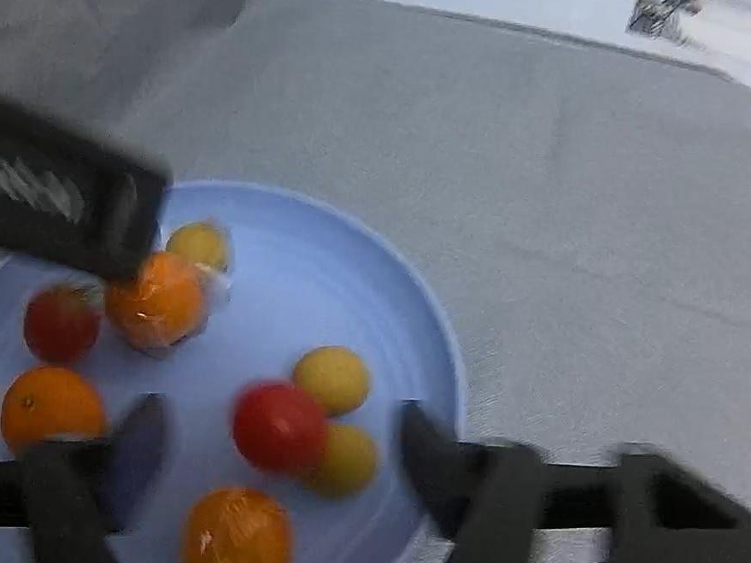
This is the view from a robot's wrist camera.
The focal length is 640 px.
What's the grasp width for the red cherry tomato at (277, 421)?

1.2 inches.

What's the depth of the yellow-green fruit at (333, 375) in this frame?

8.9 inches.

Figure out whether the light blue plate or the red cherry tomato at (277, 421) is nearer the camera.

The red cherry tomato.

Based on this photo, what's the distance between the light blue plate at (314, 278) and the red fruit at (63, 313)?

4.1 inches.

